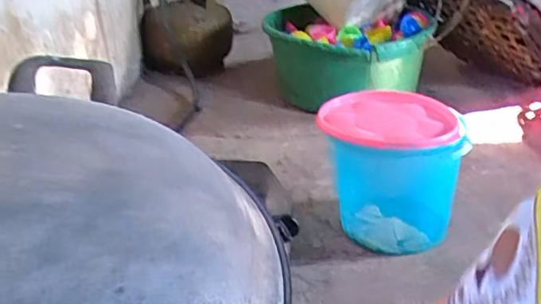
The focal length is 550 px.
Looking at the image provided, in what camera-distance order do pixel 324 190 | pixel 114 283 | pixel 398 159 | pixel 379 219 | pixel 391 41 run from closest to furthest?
pixel 114 283, pixel 398 159, pixel 379 219, pixel 324 190, pixel 391 41

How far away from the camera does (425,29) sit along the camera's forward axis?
48.26 inches

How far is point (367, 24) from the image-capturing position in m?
1.352

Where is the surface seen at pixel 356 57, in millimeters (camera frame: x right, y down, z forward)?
(194, -214, 1258)

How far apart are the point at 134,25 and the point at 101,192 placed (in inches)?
47.03

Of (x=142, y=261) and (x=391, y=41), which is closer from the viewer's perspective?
(x=142, y=261)

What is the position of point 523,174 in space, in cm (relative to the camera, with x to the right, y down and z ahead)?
(50.4, 4.5, 110.7)

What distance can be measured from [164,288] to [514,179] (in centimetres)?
99.0

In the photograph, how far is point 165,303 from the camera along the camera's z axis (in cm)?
25.5

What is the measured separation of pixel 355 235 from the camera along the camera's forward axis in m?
0.878

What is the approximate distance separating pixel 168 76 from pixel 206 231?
3.902ft

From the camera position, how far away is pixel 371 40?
1235 mm

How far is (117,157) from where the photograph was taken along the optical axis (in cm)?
34.6

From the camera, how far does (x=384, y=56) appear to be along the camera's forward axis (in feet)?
3.992

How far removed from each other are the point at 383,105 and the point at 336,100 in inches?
3.07

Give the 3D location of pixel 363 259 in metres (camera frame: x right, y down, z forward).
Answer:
(0.143, 0.165, 0.847)

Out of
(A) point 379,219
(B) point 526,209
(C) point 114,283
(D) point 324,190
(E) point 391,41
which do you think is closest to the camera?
(B) point 526,209

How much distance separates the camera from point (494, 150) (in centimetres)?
116.3

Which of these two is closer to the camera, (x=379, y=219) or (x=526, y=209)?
(x=526, y=209)

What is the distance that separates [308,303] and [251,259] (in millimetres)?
477

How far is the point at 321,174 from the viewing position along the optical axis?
1079 millimetres

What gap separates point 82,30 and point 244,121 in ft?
1.380

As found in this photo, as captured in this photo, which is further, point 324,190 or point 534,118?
point 534,118
